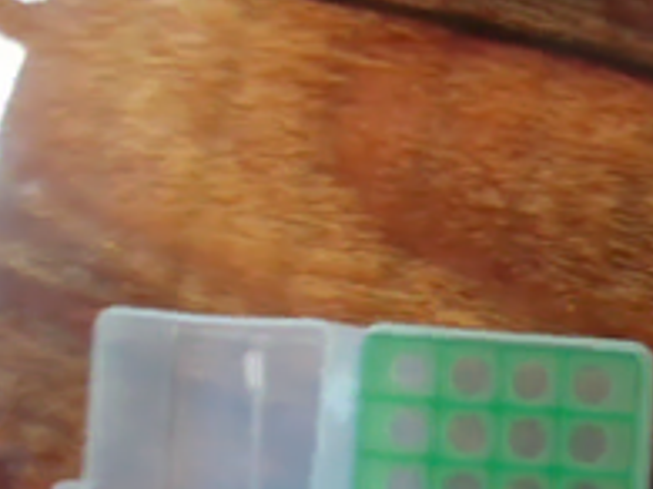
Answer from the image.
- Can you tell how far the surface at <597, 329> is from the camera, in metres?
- 0.558m
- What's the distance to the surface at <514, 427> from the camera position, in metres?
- 0.427m
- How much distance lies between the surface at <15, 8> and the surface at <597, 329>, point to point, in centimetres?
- 25.5cm
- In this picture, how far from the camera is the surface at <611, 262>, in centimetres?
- 56.0cm
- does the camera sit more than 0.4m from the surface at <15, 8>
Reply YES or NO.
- YES
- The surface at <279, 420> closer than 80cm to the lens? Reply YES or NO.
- YES
